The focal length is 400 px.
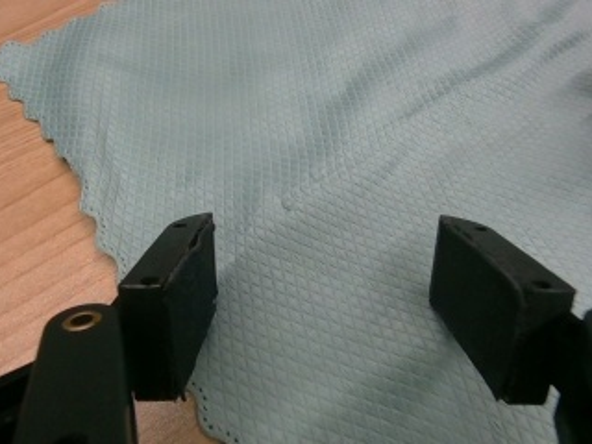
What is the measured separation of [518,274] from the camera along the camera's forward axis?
0.068m

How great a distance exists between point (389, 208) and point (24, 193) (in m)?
0.112

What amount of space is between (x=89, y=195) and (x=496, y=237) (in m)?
0.112

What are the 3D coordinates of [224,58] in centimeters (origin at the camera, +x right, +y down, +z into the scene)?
(-2.8, -6.4, 15.6)

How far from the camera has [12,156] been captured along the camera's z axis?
12.9cm

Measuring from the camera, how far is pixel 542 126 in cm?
13.9

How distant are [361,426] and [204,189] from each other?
78mm

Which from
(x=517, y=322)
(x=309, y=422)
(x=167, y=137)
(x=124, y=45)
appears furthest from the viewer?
(x=124, y=45)

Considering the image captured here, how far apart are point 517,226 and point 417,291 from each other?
0.121ft

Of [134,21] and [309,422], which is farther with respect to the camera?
[134,21]

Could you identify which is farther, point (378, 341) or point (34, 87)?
point (34, 87)

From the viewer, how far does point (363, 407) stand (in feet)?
0.306

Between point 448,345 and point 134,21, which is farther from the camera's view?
point 134,21

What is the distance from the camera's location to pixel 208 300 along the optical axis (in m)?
0.086

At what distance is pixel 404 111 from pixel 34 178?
0.409ft

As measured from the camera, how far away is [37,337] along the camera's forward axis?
9.9 cm

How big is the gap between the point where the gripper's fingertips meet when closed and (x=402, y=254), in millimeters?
23

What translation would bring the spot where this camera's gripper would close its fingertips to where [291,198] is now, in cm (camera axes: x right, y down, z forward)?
(-0.8, -1.5, 0.9)

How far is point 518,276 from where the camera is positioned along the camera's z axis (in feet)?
0.221

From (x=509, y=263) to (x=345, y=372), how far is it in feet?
0.153

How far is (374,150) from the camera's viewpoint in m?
0.133

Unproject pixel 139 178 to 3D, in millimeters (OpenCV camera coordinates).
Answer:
(-49, -14, 125)

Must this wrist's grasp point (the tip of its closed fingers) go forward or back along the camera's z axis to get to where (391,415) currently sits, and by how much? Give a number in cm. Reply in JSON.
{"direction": "back", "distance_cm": 2.1}

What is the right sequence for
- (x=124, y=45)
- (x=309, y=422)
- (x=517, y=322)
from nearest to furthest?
(x=517, y=322), (x=309, y=422), (x=124, y=45)

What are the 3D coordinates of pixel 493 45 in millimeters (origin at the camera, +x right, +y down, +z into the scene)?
(79, -70, 161)

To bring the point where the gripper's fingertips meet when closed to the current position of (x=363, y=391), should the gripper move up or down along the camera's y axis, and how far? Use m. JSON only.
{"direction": "down", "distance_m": 0.032}

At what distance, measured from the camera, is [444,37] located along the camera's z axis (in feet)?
0.538
